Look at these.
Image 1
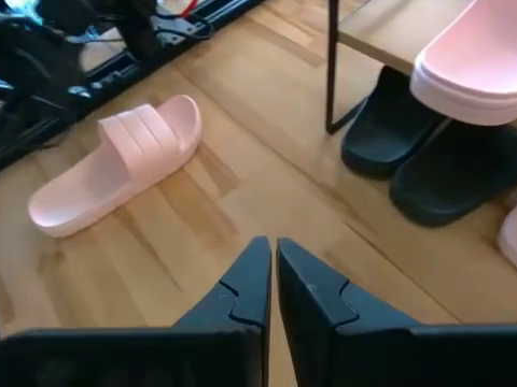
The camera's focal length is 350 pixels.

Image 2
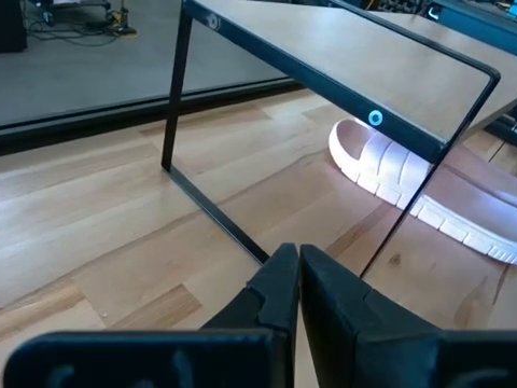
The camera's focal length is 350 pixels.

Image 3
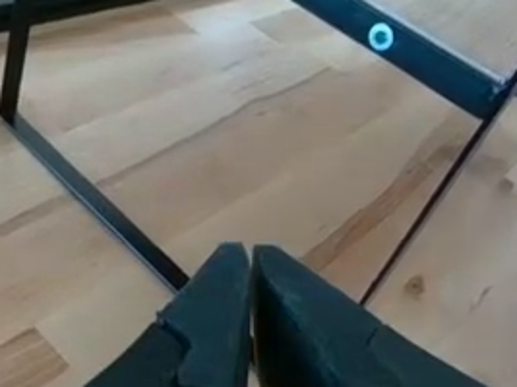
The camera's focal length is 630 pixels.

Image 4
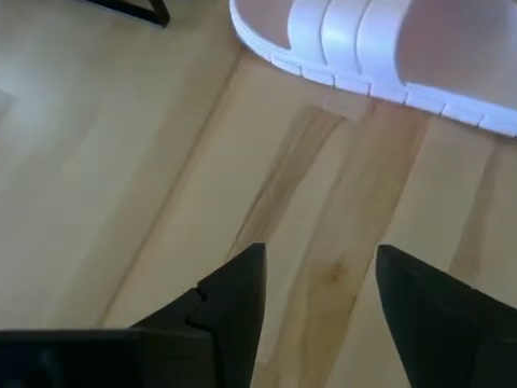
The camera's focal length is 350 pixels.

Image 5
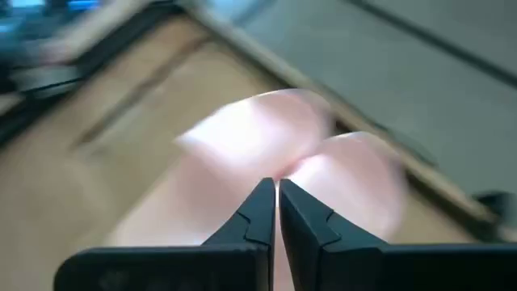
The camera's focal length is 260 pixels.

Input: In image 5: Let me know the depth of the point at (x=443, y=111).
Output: Somewhere near 124.6 cm.
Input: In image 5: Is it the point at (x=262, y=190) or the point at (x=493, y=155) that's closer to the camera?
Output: The point at (x=262, y=190) is closer.
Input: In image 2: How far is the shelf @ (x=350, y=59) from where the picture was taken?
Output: 24.5 cm from the camera.
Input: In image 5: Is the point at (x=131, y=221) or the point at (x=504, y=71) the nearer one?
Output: The point at (x=131, y=221) is closer to the camera.
